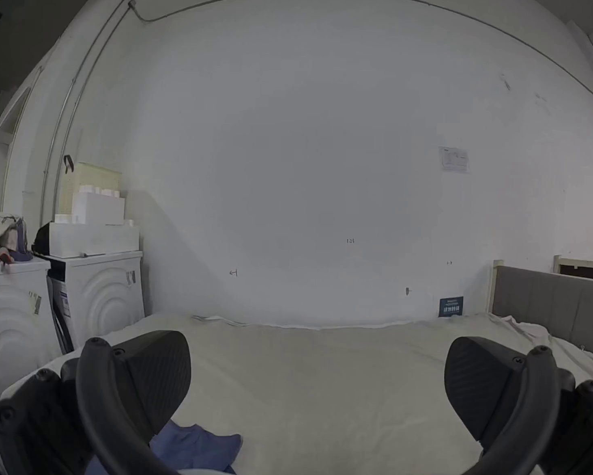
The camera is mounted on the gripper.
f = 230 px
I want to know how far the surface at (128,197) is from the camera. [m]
Roughly 1.358 metres
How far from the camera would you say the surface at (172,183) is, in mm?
Roughly 1314 millimetres
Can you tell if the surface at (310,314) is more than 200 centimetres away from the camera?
No
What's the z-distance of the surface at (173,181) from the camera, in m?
Roughly 1.313 metres
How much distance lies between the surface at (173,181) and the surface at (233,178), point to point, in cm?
Roughly 41.9 centimetres
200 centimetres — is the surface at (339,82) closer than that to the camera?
Yes
